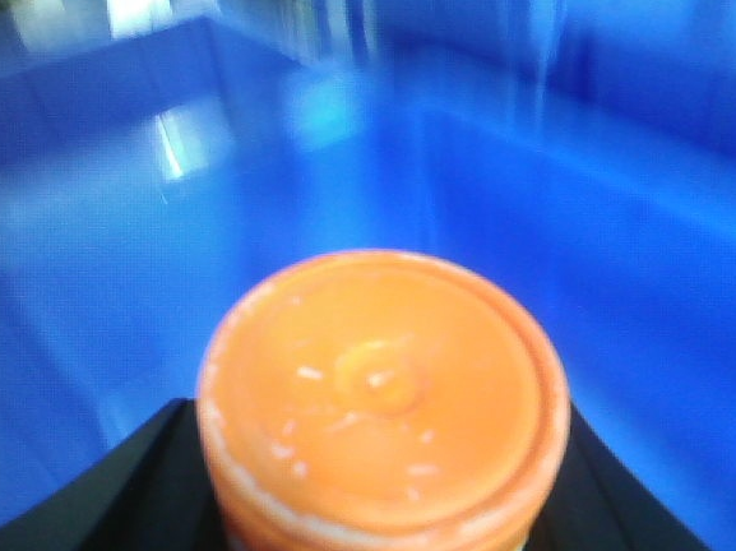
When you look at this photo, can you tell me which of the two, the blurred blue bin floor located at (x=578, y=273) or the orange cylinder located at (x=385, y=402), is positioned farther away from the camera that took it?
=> blurred blue bin floor
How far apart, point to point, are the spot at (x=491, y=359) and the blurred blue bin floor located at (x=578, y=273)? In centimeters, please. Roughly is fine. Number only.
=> 29
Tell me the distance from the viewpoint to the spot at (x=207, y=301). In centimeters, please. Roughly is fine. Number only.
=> 42
